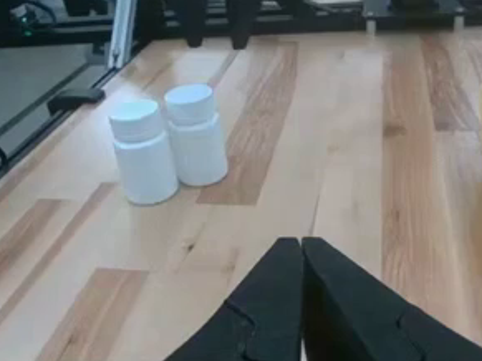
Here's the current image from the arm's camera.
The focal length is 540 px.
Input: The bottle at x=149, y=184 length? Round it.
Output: 3 in
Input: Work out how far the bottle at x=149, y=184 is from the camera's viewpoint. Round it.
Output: 15 in
